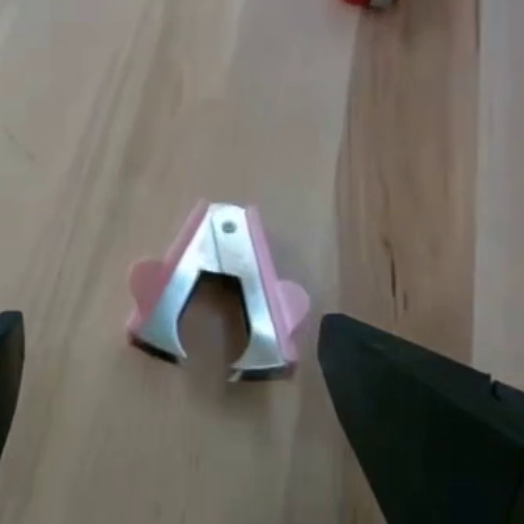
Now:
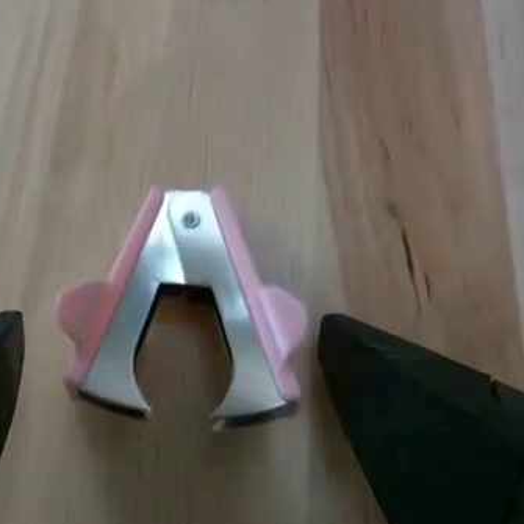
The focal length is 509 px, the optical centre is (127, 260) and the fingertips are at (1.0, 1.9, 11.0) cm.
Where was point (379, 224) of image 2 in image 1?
[374, 250]
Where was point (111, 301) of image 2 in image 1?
[164, 277]
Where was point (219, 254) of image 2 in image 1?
[248, 254]
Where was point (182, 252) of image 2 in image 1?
[219, 250]
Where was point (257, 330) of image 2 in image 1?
[270, 312]
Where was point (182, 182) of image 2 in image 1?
[223, 197]
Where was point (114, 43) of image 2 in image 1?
[181, 80]
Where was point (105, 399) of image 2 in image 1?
[153, 346]
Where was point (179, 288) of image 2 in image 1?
[215, 275]
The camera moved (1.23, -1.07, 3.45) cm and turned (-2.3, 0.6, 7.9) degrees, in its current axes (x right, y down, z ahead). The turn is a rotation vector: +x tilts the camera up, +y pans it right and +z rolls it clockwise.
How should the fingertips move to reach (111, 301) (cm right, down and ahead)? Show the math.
Same point in image 1: (164, 277)
Lens distortion: small
Without the rotation = (164, 277) rotated by (2.3, -0.6, -7.9) degrees = (159, 252)
Disparity in y = 252 − 301 = -49 px
Pixels from centre = 252 − 260 = -8 px
Depth = (focal length × move down − pixels from centre × move ahead) / disparity = (509 × (-1.07) − (-8) × 3.45) / (-49) = (-544.63 − (-27.6)) / (-49) = -517.03 / (-49) = 10.6 cm
Right of the camera = (x − centre x) × depth / focal length = (111 − 127) × 10.6 / 509 = -0.3 cm
Down from the camera = (y − centre y) × depth / focal length = (301 − 260) × 10.6 / 509 = 0.9 cm
Offset = (right, down, depth) − fingertips = (-0.3, 0.9, 10.6) − (1.0, 1.9, 11.0) = (-1.3, -1.0, -0.4) cm
Between the fingers? maybe
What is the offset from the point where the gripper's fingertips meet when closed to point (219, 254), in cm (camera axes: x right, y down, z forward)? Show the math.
Same point in image 1: (248, 254)
Lens distortion: small
Without the rotation = (248, 254) rotated by (2.3, -0.6, -7.9) degrees = (239, 217)
Disparity in y = 217 − 254 = -37 px
Pixels from centre = 217 − 260 = -43 px
Depth = (focal length × move down − pixels from centre × move ahead) / disparity = (509 × (-1.07) − (-43) × 3.45) / (-37) = (-544.63 − (-148.35)) / (-37) = -396.28 / (-37) = 10.7 cm
Right of the camera = (x − centre x) × depth / focal length = (219 − 127) × 10.7 / 509 = 1.9 cm
Down from the camera = (y − centre y) × depth / focal length = (254 − 260) × 10.7 / 509 = -0.1 cm
Offset = (right, down, depth) − fingertips = (1.9, -0.1, 10.7) − (1.0, 1.9, 11.0) = (0.9, -2.0, -0.3) cm
Between the fingers? no
